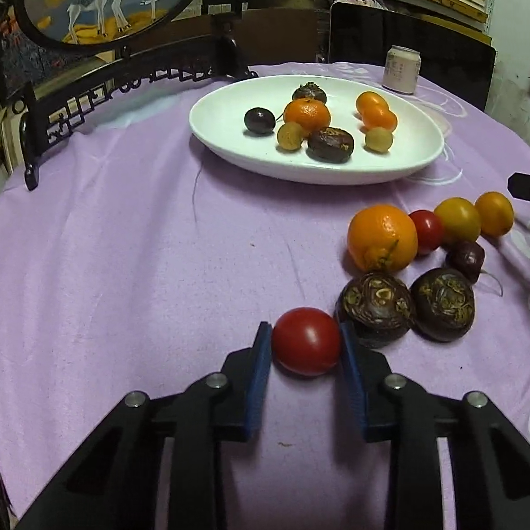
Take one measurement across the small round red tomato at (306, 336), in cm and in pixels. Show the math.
Real size: about 3.0 cm
Edges: (306, 306), (306, 377)
Size in the image = 377 - 306 = 71 px
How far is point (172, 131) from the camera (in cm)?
27.5
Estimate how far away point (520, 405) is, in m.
0.106
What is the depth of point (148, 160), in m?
0.230
